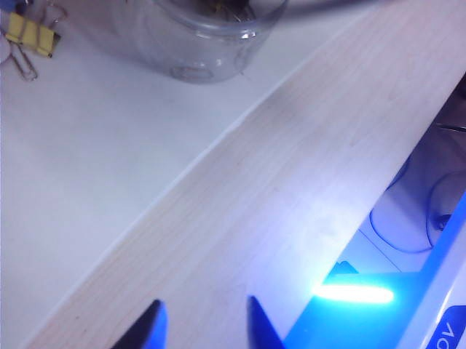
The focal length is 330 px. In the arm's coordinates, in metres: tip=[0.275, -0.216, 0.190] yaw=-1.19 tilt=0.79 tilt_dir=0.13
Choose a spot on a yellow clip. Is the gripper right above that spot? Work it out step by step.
Yellow clip: at (23, 29)
Where the gripper would land: (168, 276)
Offset right in the picture ~ -0.102 m
Offset up in the picture ~ 0.143 m
Picture right, in the arm's axes = (cos(yaw), sin(yaw)) = (cos(-1.19), sin(-1.19)) = (0.372, -0.928)
Picture up, in the arm's axes = (-sin(yaw), cos(yaw)) = (0.928, 0.372)
Move = offset right * picture right + offset up * picture up = -0.102 * (0.372, -0.928) + 0.143 * (0.928, 0.372) = (0.095, 0.148) m
Goal = tip + move = (0.275, -0.216) + (0.095, 0.148) = (0.370, -0.068) m
Distance to move = sqrt(0.095**2 + 0.148**2) = 0.176 m
Lined up (within 0.02 m)? 0.176 >= 0.02, so no
